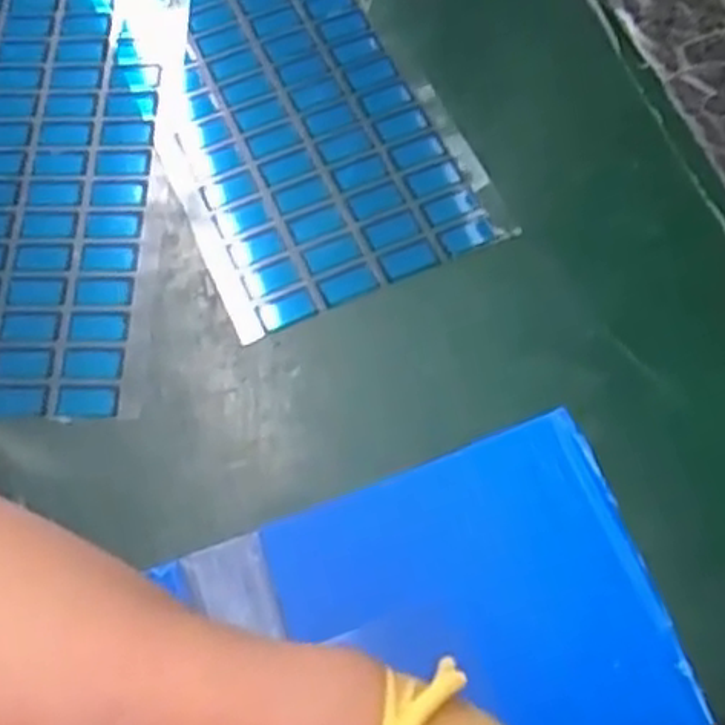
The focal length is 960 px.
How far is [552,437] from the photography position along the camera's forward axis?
0.678ft

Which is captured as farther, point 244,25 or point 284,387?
point 244,25

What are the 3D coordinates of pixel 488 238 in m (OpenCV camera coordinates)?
(0.031, -0.031, 0.237)

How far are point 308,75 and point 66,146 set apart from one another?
0.068 m

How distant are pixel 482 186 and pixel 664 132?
0.050 m

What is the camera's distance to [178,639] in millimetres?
111

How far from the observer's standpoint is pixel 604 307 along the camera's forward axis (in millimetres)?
230

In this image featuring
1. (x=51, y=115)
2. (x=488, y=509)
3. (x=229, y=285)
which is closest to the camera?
(x=488, y=509)

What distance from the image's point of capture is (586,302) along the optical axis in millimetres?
230

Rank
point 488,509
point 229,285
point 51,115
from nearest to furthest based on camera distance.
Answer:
point 488,509 → point 229,285 → point 51,115

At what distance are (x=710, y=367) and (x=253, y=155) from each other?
0.124 metres

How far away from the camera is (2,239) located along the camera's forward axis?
9.34 inches

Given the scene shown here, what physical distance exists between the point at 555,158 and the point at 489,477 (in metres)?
0.091

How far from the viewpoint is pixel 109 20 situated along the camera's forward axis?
26.7cm

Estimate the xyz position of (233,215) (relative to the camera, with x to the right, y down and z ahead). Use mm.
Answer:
(-32, -37, 239)

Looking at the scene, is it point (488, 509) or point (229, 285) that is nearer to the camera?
point (488, 509)

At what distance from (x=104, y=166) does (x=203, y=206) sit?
0.029m

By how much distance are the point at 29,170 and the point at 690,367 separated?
0.172m

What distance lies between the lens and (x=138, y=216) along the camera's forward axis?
0.785 feet

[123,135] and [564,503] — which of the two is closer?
[564,503]

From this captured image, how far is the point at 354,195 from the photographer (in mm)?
242

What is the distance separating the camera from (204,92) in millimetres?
256

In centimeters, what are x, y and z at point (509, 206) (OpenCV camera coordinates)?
(3.7, -4.0, 24.1)
